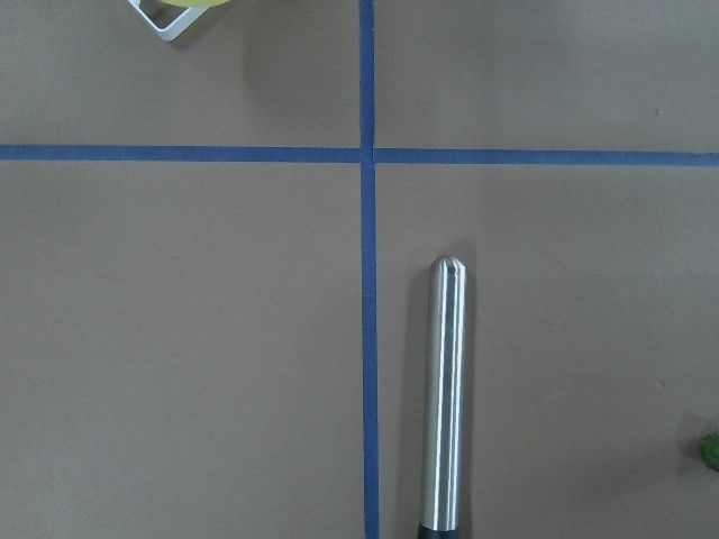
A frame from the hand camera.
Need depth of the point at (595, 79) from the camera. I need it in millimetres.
359 millimetres
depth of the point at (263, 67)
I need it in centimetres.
33.8 centimetres
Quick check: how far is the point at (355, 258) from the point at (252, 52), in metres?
0.149 metres
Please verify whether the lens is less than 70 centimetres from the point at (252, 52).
Yes
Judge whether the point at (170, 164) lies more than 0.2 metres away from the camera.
Yes
